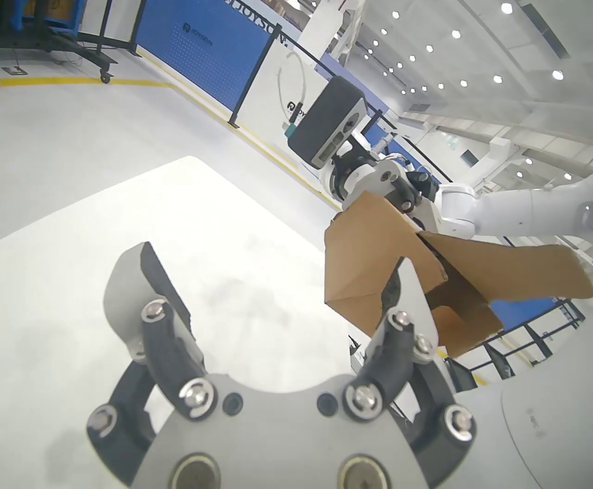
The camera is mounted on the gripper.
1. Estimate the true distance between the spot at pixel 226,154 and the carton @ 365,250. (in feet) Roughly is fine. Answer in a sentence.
The 3D distance between the spot at pixel 226,154 and the carton @ 365,250 comes to 8 feet.
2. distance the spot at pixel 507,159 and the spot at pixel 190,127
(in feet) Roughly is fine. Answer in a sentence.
The distance from the spot at pixel 507,159 to the spot at pixel 190,127 is 19 feet.
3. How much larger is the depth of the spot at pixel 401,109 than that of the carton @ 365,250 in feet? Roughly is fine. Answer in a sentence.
From the camera, the spot at pixel 401,109 is more distant than the carton @ 365,250 by 18 feet.
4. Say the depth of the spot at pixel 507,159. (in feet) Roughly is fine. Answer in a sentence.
Along the camera's viewing axis, the spot at pixel 507,159 is 14 feet out.
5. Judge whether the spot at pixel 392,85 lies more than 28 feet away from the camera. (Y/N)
N.
